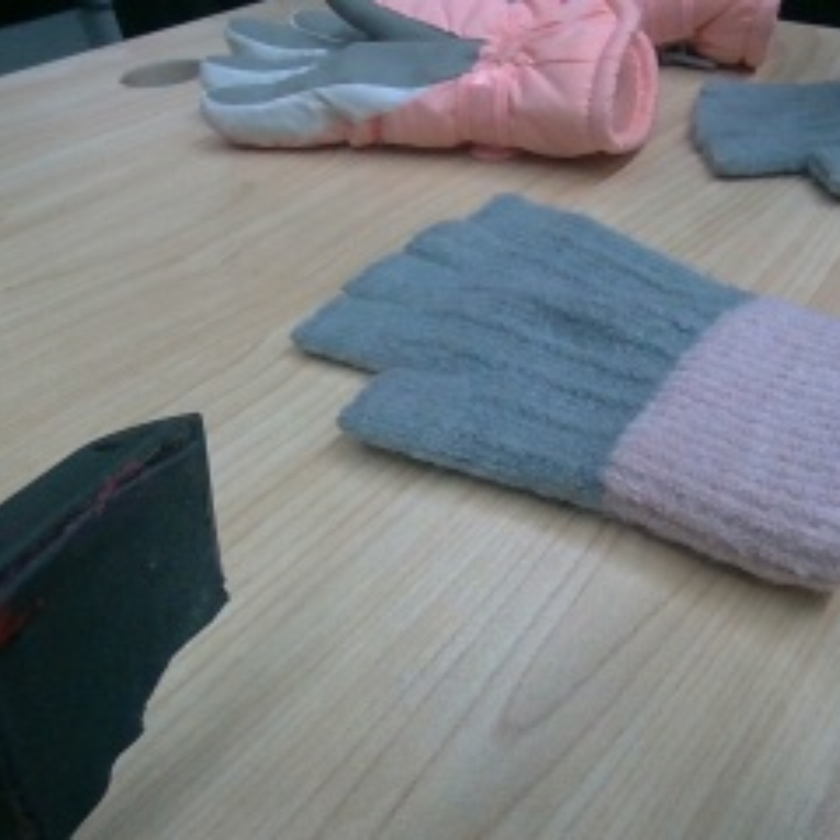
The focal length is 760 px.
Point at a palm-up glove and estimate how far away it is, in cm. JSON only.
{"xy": [533, 78], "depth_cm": 27.9}
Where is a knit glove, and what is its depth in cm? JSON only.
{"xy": [652, 393], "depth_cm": 17.4}
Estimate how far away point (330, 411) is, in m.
0.196
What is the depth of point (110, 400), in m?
0.203
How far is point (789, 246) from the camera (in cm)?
24.7
